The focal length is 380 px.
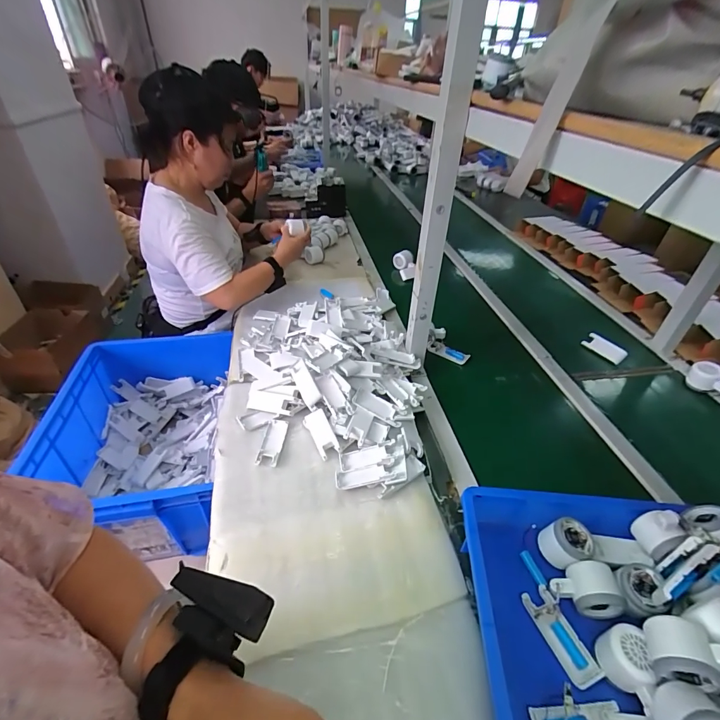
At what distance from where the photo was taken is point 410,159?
2.320 metres

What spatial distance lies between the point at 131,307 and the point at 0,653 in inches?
46.45

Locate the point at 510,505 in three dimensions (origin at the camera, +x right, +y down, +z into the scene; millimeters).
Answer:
(228, 221, 573)

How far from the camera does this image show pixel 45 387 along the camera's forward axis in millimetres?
1679

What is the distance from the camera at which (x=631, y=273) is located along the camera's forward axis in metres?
1.390

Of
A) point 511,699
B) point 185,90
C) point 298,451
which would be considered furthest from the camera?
point 185,90

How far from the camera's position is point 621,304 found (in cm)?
119.9

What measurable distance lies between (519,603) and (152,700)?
452mm

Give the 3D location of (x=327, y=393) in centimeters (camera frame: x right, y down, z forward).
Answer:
(-6.4, 6.6, 74.0)

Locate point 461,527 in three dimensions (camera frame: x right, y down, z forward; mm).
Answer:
(162, 267, 603)

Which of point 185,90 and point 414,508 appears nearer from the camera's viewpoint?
point 414,508

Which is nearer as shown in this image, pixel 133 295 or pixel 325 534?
pixel 325 534

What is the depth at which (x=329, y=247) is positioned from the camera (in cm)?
139.6

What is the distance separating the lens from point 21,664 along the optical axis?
7.32 inches

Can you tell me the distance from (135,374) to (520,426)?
116.0 cm

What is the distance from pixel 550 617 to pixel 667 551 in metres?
0.188

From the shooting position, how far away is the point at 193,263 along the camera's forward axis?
924mm

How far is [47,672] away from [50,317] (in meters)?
1.849

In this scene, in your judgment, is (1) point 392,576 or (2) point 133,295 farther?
(2) point 133,295

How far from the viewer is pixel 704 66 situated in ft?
1.228

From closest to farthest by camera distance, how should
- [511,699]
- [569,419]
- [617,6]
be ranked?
[617,6] → [511,699] → [569,419]

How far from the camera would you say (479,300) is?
112.6 cm

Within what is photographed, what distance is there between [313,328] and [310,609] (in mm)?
541
